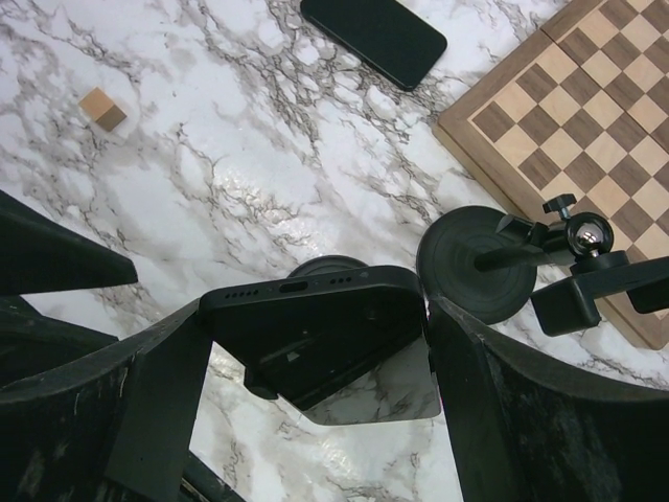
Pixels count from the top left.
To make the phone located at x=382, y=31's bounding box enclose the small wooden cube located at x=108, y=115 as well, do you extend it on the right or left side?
left
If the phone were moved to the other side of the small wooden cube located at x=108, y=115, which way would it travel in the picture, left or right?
left
